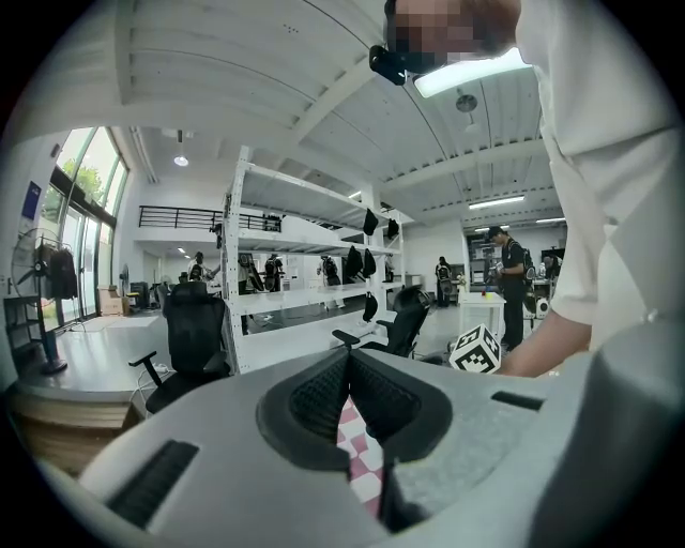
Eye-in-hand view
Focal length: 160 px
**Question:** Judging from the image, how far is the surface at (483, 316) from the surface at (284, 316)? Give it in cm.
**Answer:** 461.3 cm

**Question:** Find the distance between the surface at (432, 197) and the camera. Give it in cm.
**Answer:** 334.4 cm

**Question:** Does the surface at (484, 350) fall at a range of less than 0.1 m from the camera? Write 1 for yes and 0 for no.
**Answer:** 0

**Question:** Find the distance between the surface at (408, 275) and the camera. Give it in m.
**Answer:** 4.948 m

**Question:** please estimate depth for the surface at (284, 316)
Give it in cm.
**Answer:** 333.0 cm

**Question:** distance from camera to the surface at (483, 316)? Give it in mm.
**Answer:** 3050 mm

